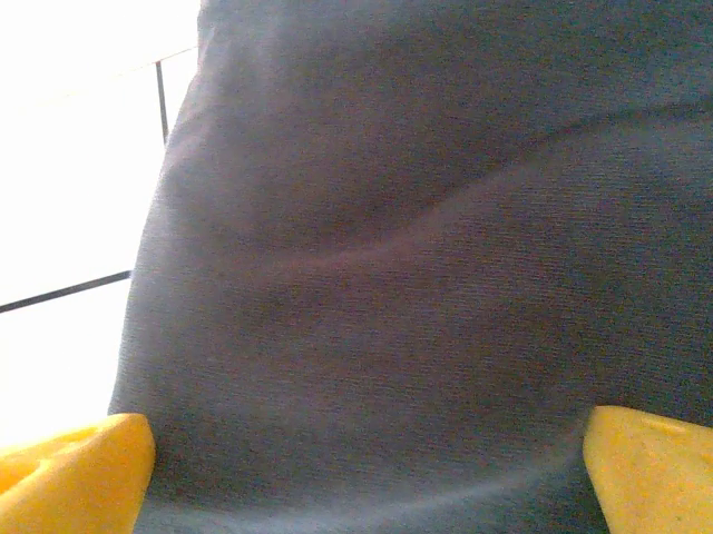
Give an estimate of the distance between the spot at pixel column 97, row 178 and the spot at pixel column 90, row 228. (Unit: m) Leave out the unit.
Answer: 0.023
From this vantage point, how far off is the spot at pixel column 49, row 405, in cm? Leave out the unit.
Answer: 18.6
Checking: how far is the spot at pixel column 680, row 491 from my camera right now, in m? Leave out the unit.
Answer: 0.065
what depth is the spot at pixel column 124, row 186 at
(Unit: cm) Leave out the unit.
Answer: 19.4
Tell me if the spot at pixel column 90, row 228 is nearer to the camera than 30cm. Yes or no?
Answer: Yes.
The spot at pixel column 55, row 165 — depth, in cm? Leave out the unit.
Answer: 20.6
